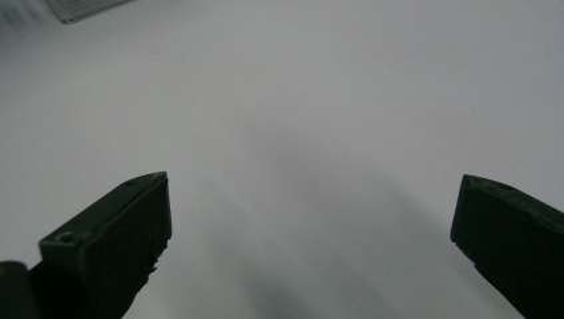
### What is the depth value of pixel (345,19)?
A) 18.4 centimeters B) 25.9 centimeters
B) 25.9 centimeters

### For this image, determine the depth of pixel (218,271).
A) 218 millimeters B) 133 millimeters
B) 133 millimeters

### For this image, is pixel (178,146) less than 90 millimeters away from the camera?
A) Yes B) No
B) No

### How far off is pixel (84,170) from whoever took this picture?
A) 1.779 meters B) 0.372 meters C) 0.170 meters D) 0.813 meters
C) 0.170 meters

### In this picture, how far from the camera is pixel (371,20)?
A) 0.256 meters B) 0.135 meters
A) 0.256 meters

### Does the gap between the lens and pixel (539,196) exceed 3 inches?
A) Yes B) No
A) Yes

